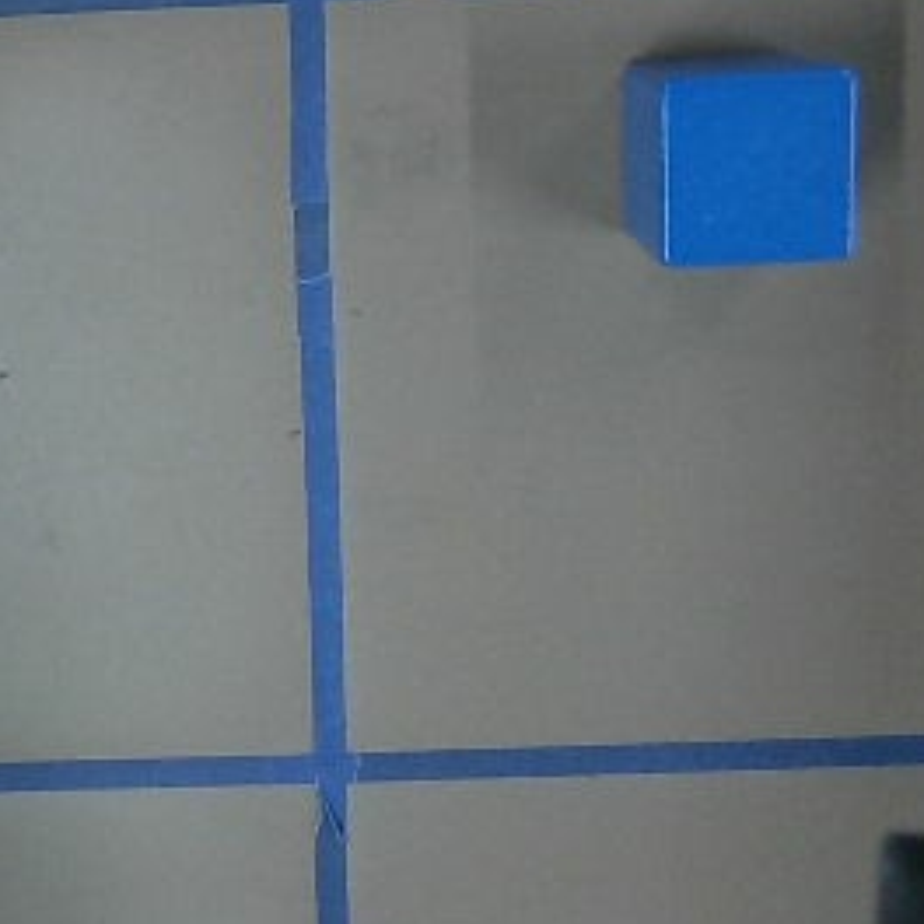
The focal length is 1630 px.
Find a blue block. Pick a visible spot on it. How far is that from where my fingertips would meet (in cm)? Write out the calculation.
Where the fingertips would meet: at (373, 884), depth ~ 16.0 cm
Blue block: at (740, 138), depth ~ 40.9 cm
Ahead = object depth - fingertip depth = 40.9 - 16.0 = 24.9 cm
Right of the fingertips ~ 11.1 cm
Down from the fingertips ~ -9.8 cm
Total distance = sqrt(ahead**2 + right**2 + down**2) = sqrt(24.9**2 + 11.1**2 + (-9.8)**2) = 29.0 cm
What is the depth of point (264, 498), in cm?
48.5
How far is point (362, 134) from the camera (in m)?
0.461
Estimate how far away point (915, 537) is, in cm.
48.3
